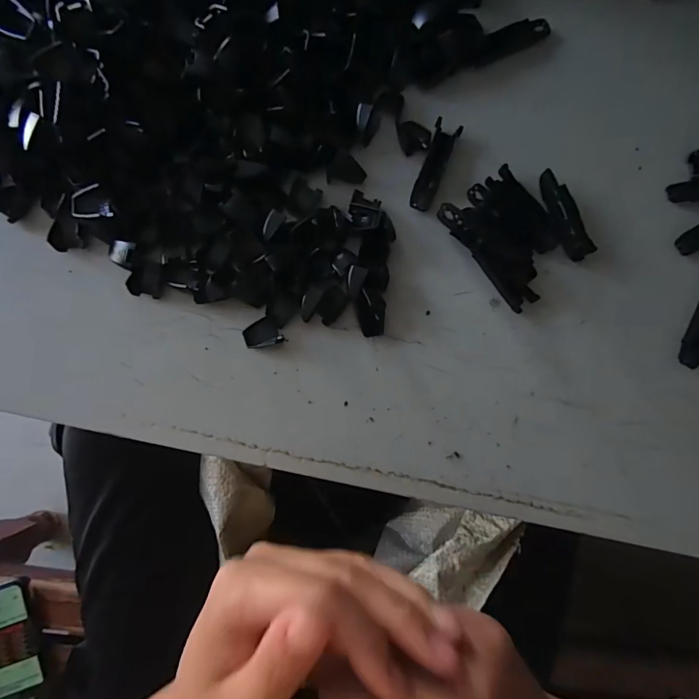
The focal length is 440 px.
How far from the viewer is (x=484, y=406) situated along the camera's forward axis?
28.3 cm

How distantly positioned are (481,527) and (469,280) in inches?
8.27

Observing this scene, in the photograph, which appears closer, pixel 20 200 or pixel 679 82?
pixel 20 200

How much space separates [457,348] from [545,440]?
83 mm

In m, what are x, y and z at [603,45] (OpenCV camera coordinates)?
(0.187, -0.225, 0.323)

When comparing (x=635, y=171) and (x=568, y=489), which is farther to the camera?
(x=635, y=171)

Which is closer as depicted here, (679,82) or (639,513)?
(639,513)

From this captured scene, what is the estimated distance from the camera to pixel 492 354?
0.944 ft

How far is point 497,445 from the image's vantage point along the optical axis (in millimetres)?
281

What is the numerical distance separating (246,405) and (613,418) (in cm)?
24.1

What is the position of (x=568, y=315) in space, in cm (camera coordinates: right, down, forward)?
(14.9, -2.3, 29.5)

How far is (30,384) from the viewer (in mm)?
273

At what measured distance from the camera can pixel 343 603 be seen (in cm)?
15.7

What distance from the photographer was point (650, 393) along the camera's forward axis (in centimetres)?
29.1

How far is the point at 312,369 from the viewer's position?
27.9 cm

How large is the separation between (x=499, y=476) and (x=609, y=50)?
32.0cm

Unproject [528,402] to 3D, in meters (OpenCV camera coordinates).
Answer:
(0.117, 0.035, 0.285)

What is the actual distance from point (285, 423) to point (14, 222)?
212mm

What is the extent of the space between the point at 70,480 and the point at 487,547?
34.5 cm

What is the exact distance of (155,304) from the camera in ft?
0.91

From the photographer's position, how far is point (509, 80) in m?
0.31
